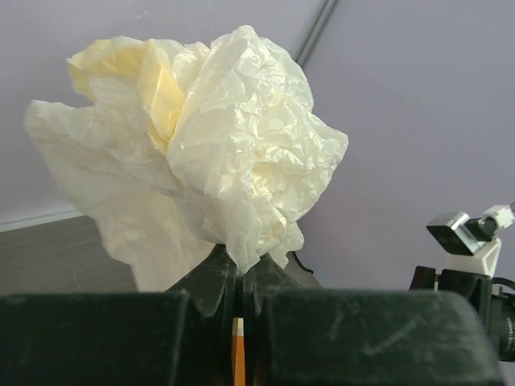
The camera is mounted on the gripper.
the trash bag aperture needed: 4.2in.
